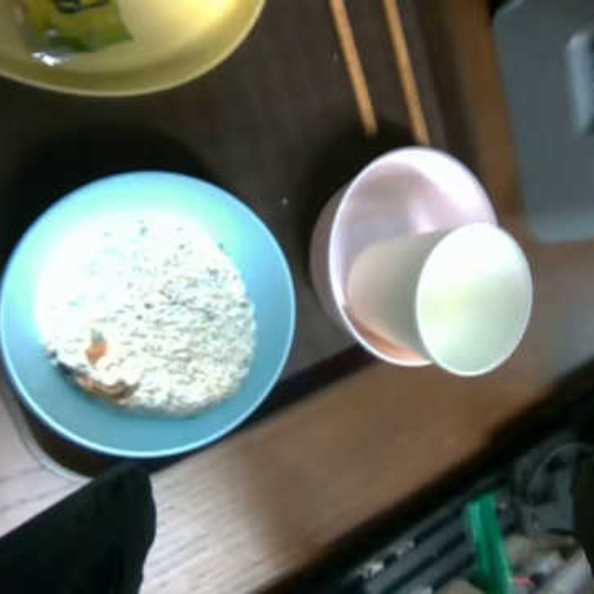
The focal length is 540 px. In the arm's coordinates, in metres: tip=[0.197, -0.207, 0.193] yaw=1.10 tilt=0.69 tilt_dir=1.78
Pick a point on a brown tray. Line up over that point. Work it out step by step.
Brown tray: at (253, 129)
Where the gripper would land: (144, 352)
Offset right in the image ~ 0.057 m
Offset up in the image ~ 0.114 m
Image right, in the arm's axes = (cos(yaw), sin(yaw)) = (cos(1.10), sin(1.10)) = (0.454, 0.891)
Image up, in the arm's axes = (-sin(yaw), cos(yaw)) = (-0.891, 0.454)
Move = offset right * image right + offset up * image up = 0.057 * (0.454, 0.891) + 0.114 * (-0.891, 0.454) = (-0.076, 0.103) m
Target = tip + move = (0.197, -0.207) + (-0.076, 0.103) = (0.121, -0.104) m
Distance to move = sqrt((-0.076)**2 + 0.103**2) = 0.128 m
Lined up already (within 0.02 m)? 0.128 >= 0.02, so no
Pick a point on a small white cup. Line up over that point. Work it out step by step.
Small white cup: at (405, 296)
Where the gripper would land: (144, 352)
Offset right in the image ~ 0.105 m
Offset up in the image ~ 0.028 m
Image right, in the arm's axes = (cos(yaw), sin(yaw)) = (cos(1.10), sin(1.10)) = (0.454, 0.891)
Image up, in the arm's axes = (-sin(yaw), cos(yaw)) = (-0.891, 0.454)
Move = offset right * image right + offset up * image up = 0.105 * (0.454, 0.891) + 0.028 * (-0.891, 0.454) = (0.023, 0.106) m
Target = tip + move = (0.197, -0.207) + (0.023, 0.106) = (0.220, -0.101) m
Distance to move = sqrt(0.023**2 + 0.106**2) = 0.108 m
Lined up already (within 0.02 m)? 0.108 >= 0.02, so no
